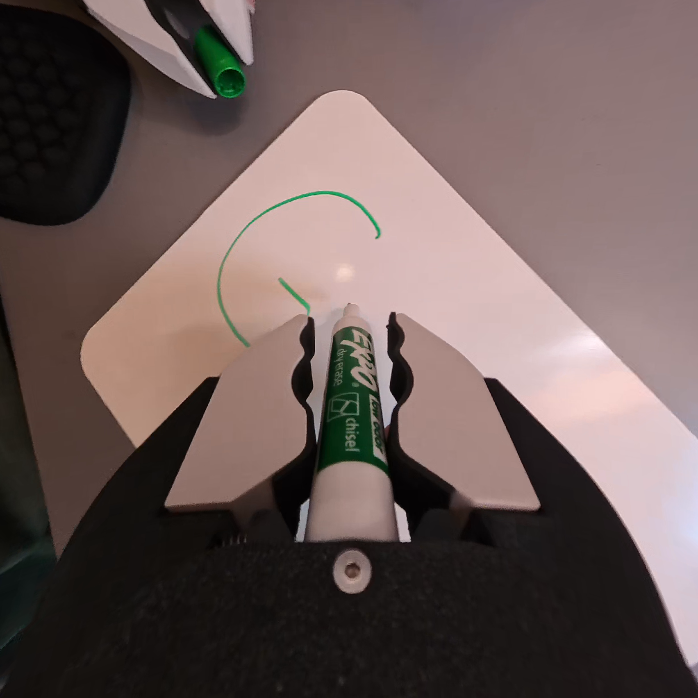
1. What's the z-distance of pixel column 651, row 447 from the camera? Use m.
~0.152 m.
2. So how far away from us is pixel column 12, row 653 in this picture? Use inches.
~10.0 in.
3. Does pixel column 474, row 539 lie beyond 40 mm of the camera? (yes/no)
Yes.
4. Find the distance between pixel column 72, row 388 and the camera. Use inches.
~8.4 in.
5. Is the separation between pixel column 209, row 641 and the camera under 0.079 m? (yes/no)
Yes.
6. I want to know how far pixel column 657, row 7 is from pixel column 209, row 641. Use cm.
~28.0 cm.
